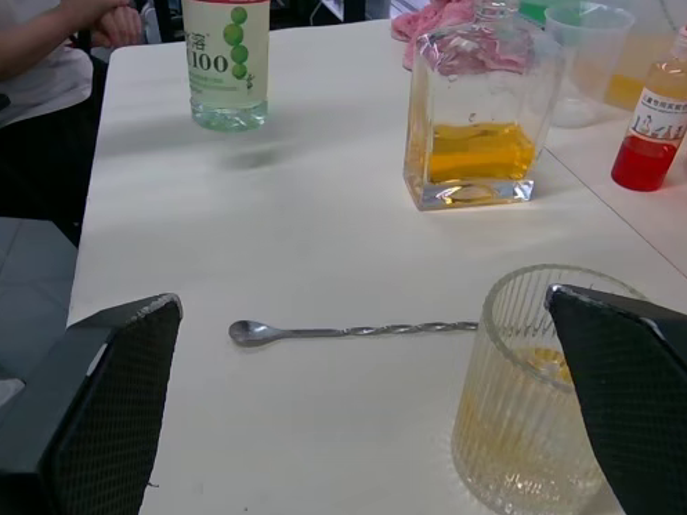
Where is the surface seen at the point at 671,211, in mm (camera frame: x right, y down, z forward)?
(250, -35, 423)

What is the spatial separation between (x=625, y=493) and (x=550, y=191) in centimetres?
39.4

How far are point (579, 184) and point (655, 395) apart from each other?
417mm

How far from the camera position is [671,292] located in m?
0.36

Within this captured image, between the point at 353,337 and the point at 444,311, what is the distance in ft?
0.20

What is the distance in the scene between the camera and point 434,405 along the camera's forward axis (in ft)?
0.94

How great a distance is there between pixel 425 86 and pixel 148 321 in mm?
336

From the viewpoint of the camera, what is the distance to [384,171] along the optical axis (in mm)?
459

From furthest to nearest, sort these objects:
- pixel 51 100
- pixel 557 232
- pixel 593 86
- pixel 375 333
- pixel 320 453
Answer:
pixel 51 100 > pixel 593 86 > pixel 557 232 > pixel 375 333 > pixel 320 453

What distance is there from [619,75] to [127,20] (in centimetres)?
85.3

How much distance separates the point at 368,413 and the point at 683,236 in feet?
0.92

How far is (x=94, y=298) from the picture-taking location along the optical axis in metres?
0.33

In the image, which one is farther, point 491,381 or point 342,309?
point 342,309

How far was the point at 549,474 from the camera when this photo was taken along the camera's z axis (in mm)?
213

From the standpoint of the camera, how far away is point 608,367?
8.6 centimetres

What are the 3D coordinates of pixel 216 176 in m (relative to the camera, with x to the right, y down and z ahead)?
(-0.106, -0.068, 0.446)

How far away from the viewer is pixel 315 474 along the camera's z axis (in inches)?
9.95

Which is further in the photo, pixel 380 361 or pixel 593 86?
pixel 593 86

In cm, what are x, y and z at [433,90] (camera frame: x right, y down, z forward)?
(6.1, -11.4, 37.2)

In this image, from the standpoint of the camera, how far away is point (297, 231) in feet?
1.29

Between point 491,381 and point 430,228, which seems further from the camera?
point 430,228

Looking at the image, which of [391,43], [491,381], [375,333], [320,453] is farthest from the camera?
[391,43]

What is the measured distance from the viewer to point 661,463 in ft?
0.24
